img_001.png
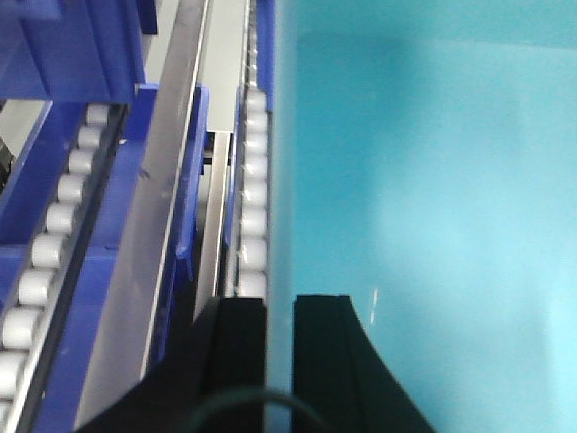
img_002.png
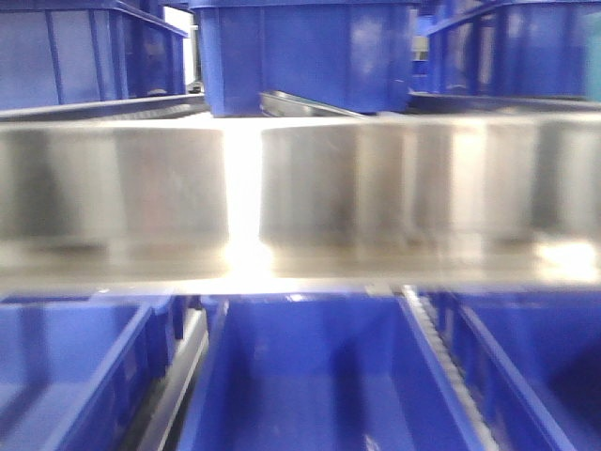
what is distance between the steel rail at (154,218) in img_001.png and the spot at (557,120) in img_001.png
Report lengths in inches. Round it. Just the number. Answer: 12
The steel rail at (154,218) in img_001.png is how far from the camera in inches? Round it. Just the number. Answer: 17
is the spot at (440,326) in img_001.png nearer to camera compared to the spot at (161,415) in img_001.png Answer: Nope
